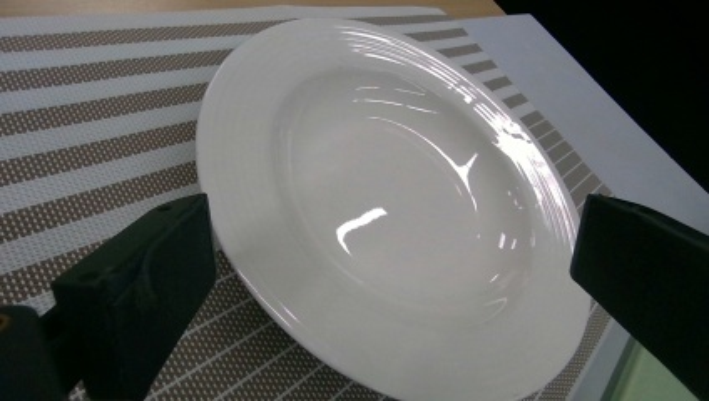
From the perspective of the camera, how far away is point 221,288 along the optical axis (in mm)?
147

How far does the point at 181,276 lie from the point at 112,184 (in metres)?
0.10

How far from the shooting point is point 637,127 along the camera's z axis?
1.419ft

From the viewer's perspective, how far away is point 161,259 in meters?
0.07

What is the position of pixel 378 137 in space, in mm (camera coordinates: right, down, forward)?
(15, -38, 221)

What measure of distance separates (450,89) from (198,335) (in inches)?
8.10

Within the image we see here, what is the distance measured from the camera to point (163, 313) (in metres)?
0.07

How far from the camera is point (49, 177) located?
0.14m

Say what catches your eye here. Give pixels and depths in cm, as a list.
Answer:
- white deep plate (393, 182): 20.9 cm

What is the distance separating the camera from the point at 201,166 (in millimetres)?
131

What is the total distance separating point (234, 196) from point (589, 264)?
0.11 meters

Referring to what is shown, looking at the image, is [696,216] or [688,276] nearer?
[688,276]

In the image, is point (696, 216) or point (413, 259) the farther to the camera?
point (696, 216)

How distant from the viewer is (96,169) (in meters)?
0.15

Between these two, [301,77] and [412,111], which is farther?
[412,111]

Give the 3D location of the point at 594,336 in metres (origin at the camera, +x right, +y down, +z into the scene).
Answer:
(0.149, 0.084, 0.223)

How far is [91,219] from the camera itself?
5.48 inches

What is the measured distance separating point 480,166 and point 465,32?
204mm
